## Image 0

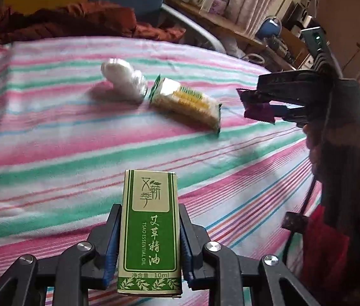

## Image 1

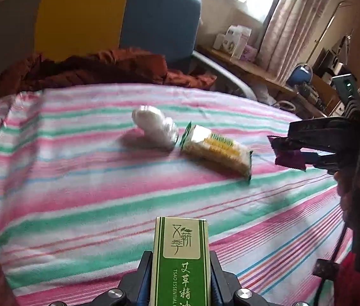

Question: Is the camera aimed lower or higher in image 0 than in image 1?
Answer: Lower

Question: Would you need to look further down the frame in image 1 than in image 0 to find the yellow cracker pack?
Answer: Yes

